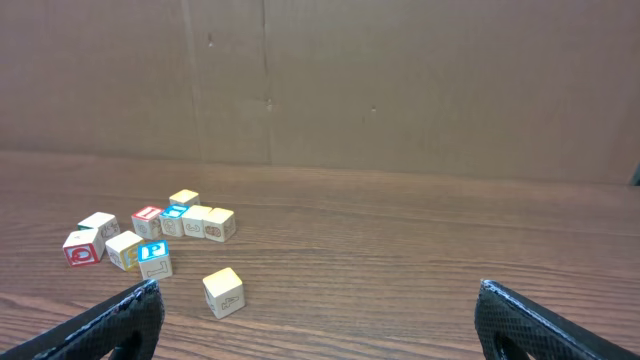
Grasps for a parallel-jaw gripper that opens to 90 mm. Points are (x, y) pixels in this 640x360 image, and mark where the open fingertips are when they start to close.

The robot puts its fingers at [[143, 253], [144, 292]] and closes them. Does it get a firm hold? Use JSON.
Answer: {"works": false, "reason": "blocked"}

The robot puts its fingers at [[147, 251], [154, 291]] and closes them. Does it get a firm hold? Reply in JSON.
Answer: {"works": false, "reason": "blocked"}

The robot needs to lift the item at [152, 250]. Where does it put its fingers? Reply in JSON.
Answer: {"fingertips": [[131, 275], [181, 260]]}

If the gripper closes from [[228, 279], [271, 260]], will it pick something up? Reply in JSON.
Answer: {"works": false, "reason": "finger_hits_object"}

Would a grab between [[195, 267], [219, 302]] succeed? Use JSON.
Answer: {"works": false, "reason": "finger_hits_object"}

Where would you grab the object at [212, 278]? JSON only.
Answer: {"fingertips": [[198, 311], [247, 286]]}

